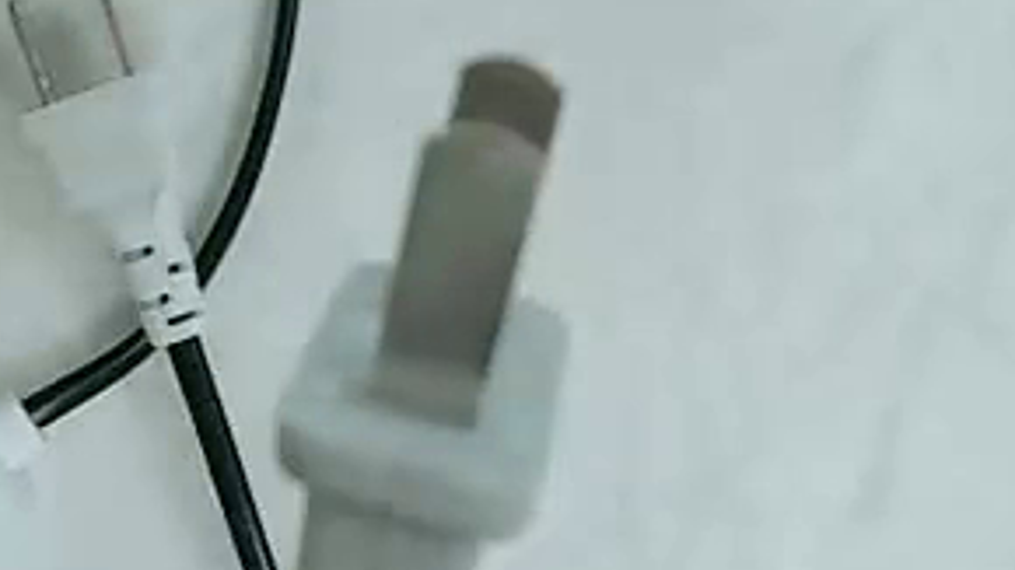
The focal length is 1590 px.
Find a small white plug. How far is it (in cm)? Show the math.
Position in the image: (99, 134)
Endpoints: (61, 186), (165, 144)
Size in the image = √((165 − 61)² + (186 − 144)²) = 112 px
Physical size ≈ 1.7 cm
Distance from the camera = focal length × physical size ÷ size in the image = 1590 × 1.7 ÷ 112 = 24.1 cm
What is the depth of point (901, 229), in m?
0.251
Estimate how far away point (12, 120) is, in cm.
23.4
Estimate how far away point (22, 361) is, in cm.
24.2
